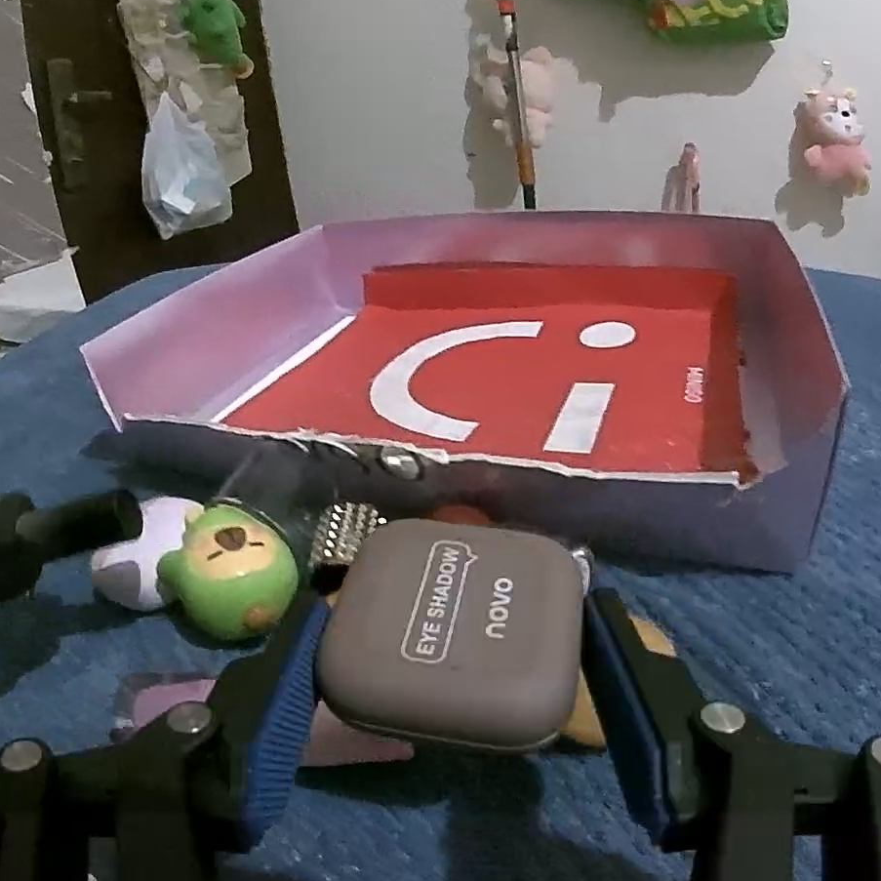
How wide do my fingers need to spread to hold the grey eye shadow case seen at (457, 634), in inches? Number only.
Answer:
1.8
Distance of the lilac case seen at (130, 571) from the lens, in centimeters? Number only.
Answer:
18.7
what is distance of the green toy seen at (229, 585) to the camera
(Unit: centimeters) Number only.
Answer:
16.6
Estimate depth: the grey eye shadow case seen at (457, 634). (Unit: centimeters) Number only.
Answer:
10.1
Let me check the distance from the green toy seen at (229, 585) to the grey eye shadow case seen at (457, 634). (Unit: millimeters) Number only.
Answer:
93
